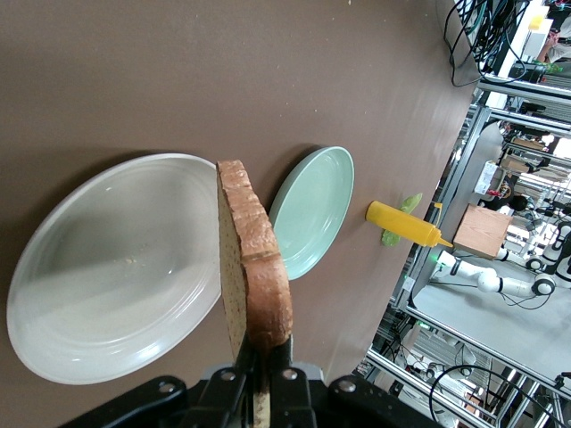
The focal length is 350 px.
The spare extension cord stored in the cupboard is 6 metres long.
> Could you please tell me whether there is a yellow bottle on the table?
Yes, there is a yellow bottle on the table.
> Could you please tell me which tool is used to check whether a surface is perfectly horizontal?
A spirit level
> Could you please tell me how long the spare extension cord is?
The spare extension cord is 6 metres long.
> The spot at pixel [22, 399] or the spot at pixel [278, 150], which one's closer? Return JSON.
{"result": "spot at pixel [22, 399]"}
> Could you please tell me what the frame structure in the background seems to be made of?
Silvery metal
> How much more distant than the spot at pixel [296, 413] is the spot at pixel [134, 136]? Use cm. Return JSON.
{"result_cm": 15.8}
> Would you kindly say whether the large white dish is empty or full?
Empty
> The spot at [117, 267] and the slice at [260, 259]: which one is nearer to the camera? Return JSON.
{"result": "slice"}
